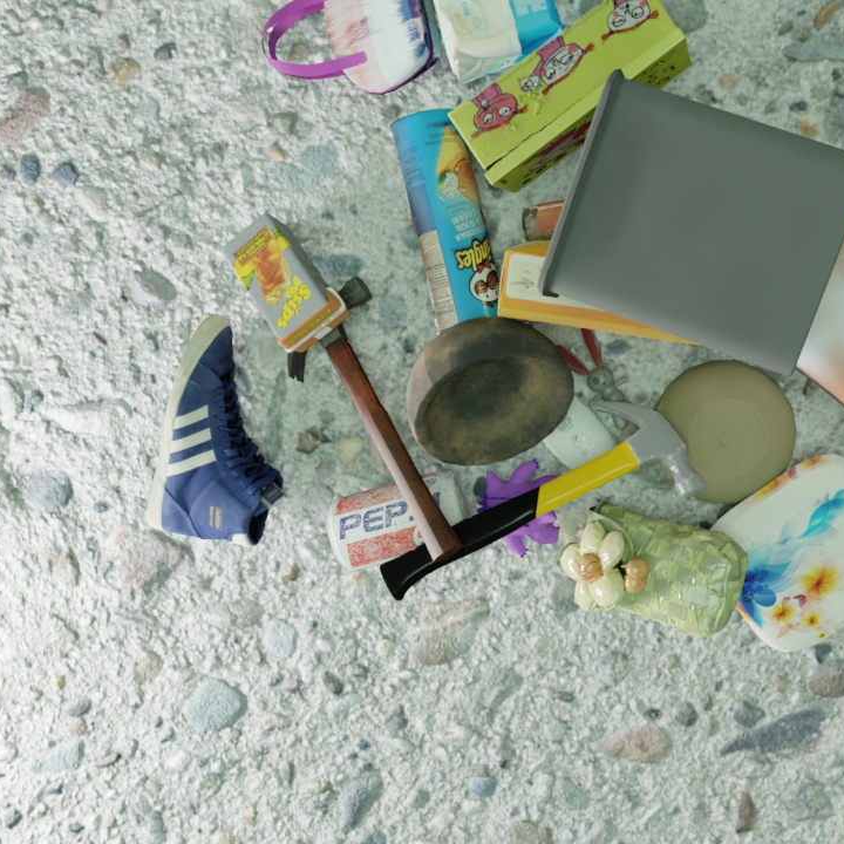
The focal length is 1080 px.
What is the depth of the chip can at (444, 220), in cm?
107.2
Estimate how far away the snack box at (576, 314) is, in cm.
104.1
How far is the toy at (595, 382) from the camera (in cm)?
111.0
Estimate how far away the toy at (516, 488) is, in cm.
111.7
